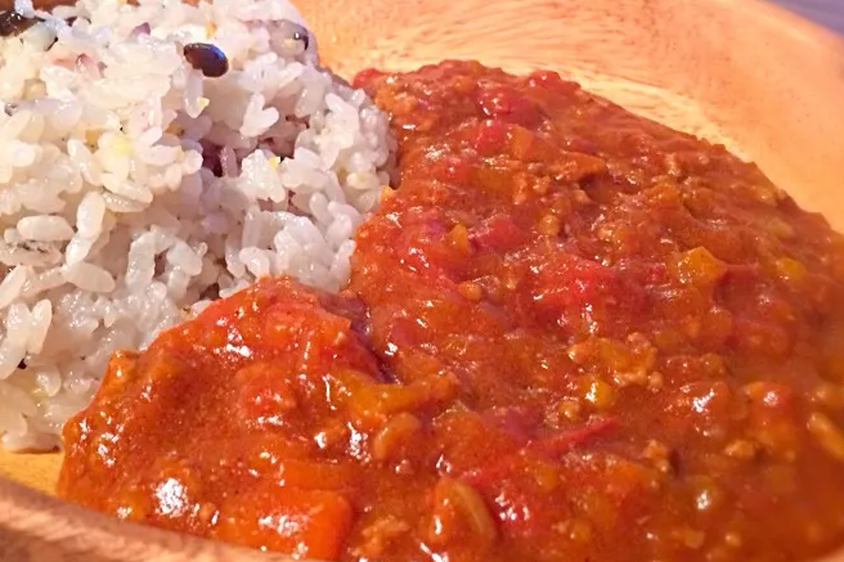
Nearer to camera: the carrot piece at (287, 522), or the cooked rice at (70, 190)? the carrot piece
The carrot piece at (287, 522) — real length (mm)? Roughly is fine. 19 millimeters
